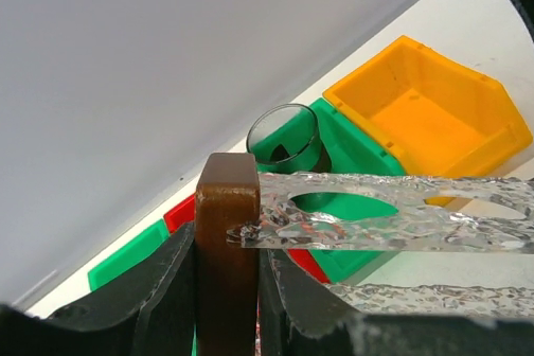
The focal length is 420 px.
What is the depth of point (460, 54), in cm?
53.6
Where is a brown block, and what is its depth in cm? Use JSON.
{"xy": [227, 193], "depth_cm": 12.0}
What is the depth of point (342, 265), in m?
0.412
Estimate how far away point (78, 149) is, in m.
0.582
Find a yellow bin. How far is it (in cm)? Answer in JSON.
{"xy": [446, 119], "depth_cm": 48.6}
